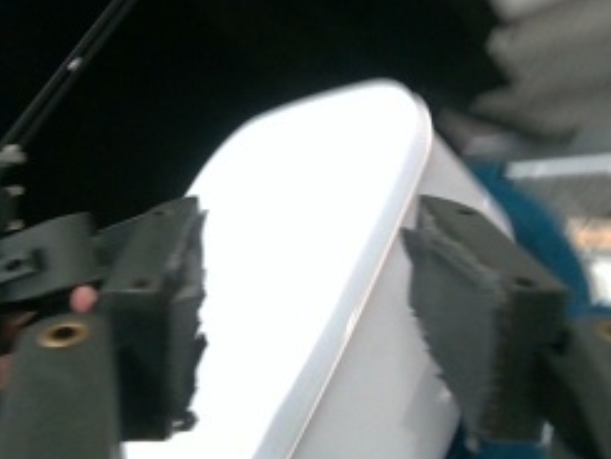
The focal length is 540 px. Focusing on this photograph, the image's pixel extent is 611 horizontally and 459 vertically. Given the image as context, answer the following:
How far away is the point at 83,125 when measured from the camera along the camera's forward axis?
1.099m

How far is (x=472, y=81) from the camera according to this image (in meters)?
1.410

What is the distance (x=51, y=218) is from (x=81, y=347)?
1.143m

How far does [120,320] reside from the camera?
0.244 feet

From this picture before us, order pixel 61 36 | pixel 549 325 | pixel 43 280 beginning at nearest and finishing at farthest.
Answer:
pixel 549 325 < pixel 43 280 < pixel 61 36

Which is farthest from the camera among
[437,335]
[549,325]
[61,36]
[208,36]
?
[208,36]

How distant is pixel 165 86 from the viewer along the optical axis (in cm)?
118.4

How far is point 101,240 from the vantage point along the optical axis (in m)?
0.232

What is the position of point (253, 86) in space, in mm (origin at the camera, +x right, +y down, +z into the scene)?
(-128, -346, 1291)

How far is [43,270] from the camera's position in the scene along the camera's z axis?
0.192 m

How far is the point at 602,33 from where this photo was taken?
1468mm

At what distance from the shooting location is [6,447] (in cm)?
5.2

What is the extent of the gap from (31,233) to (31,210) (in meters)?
0.984

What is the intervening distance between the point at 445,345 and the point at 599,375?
0.098ft

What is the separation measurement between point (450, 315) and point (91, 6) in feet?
3.912

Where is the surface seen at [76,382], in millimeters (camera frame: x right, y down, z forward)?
(-27, 18, 62)

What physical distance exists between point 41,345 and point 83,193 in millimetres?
1142

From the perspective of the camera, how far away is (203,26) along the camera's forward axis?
1.202m

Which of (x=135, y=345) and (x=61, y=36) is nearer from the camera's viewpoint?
(x=135, y=345)

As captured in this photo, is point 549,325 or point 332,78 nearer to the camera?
point 549,325

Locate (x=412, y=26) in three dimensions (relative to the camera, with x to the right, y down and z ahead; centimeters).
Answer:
(26.1, -50.2, 134.0)
